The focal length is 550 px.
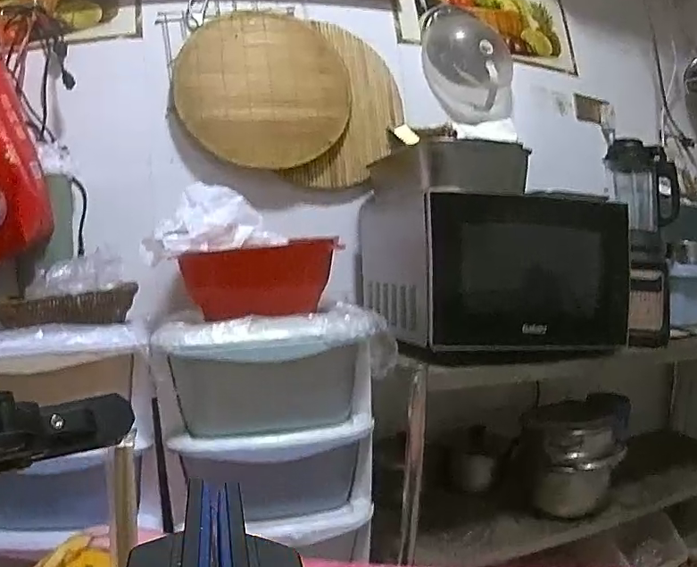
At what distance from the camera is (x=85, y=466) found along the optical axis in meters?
0.74

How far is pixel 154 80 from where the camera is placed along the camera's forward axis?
1.07m

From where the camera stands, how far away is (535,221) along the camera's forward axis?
895 millimetres

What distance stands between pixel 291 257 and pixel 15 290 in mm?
588

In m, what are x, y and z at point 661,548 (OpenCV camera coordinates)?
(0.830, 0.593, 1.092)

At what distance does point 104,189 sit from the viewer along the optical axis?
1.05 metres

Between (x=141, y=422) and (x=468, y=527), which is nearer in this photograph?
(x=141, y=422)

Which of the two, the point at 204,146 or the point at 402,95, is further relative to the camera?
the point at 402,95

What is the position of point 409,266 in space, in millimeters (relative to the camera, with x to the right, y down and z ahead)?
(107, -31, 965)

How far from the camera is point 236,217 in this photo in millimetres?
986

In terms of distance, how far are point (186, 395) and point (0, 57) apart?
84.8 cm

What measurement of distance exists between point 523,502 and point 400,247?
0.61 meters

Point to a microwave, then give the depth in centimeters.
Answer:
(512,285), 89.6 centimeters

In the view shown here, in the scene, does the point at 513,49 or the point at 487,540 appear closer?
the point at 487,540

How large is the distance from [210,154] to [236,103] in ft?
0.41

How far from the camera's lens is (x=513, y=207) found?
88.9 cm

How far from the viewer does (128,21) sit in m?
1.05

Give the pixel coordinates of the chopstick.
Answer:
[121,500]

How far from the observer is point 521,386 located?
1.36m
